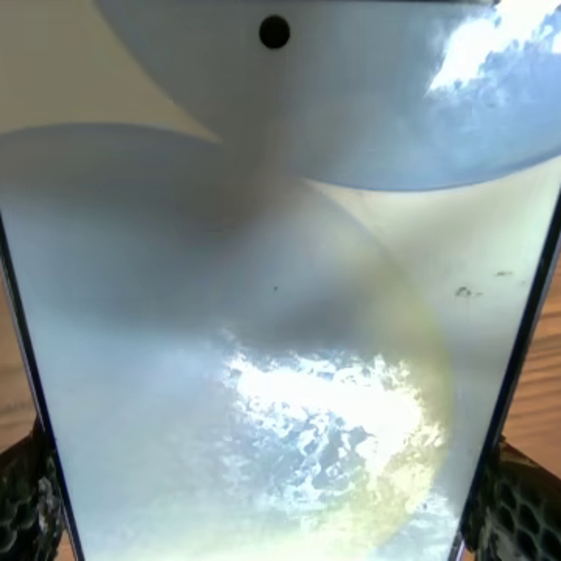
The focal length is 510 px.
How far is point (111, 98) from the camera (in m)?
0.062
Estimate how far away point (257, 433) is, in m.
0.083
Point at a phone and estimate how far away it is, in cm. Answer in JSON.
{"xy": [281, 172], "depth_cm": 6.5}
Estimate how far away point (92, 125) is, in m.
0.064
